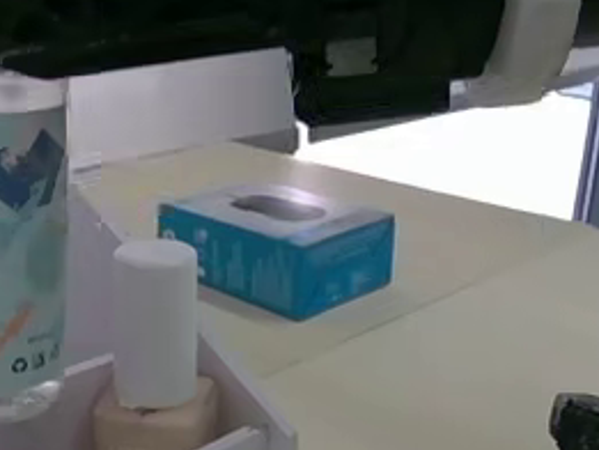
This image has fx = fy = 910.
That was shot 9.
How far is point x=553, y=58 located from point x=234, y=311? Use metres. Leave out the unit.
0.373

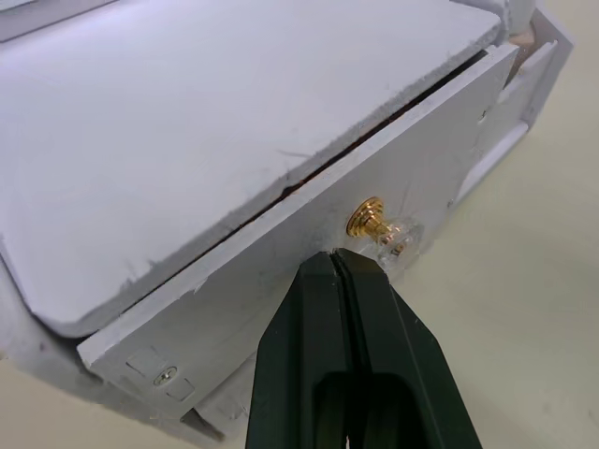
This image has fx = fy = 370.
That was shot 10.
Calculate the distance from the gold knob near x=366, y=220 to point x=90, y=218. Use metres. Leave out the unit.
0.065

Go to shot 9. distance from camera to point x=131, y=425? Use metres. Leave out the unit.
0.253

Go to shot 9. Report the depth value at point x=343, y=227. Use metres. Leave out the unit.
0.529

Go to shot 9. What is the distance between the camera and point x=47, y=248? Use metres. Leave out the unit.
0.213

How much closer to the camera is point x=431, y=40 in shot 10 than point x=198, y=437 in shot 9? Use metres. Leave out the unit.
0.154

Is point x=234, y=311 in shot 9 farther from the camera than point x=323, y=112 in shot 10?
yes

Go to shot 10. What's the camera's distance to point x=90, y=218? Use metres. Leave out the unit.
0.075

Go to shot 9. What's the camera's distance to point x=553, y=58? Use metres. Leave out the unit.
0.172

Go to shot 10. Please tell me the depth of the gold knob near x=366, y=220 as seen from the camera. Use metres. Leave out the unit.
0.098

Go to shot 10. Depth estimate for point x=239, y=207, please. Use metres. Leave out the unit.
0.073

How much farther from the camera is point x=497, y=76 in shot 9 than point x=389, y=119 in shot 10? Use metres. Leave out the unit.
0.084

